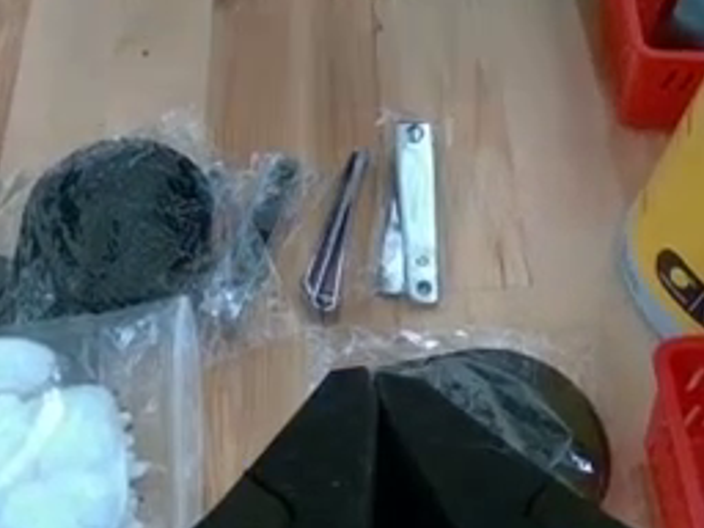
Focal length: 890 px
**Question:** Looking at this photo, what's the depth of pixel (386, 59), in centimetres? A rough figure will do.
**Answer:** 41 cm.

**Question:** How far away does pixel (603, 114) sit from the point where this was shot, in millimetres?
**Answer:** 400 mm.

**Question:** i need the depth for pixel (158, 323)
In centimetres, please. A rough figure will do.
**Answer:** 32 cm.

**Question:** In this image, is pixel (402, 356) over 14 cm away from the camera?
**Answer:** Yes.

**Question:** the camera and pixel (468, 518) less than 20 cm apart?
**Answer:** Yes.

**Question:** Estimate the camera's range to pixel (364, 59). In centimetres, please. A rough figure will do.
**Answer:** 41 cm.

